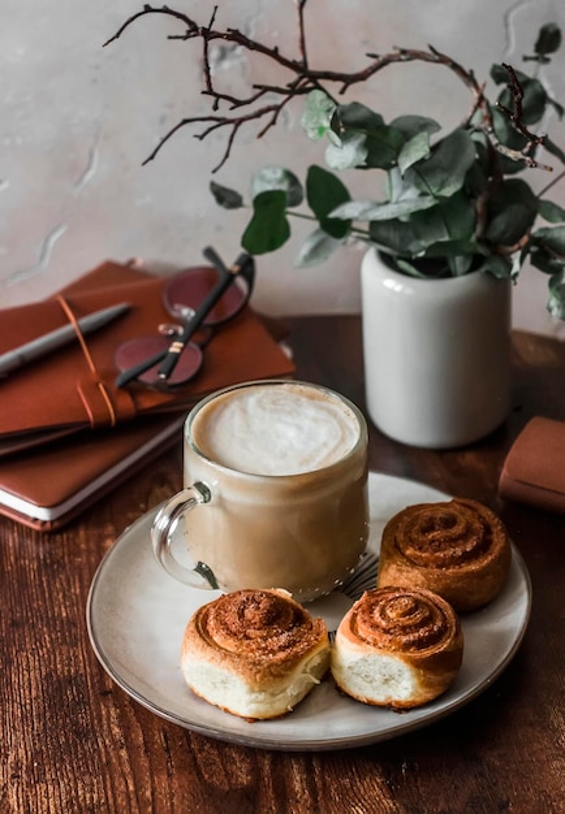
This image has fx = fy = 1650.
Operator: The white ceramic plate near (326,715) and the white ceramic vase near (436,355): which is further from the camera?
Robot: white ceramic vase
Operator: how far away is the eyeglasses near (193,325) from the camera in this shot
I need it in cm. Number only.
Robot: 99.3
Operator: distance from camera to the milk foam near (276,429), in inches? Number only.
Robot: 32.0
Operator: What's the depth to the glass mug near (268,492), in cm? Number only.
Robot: 76.6
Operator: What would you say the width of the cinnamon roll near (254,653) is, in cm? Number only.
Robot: 6.5
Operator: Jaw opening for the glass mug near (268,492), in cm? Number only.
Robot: 10.0
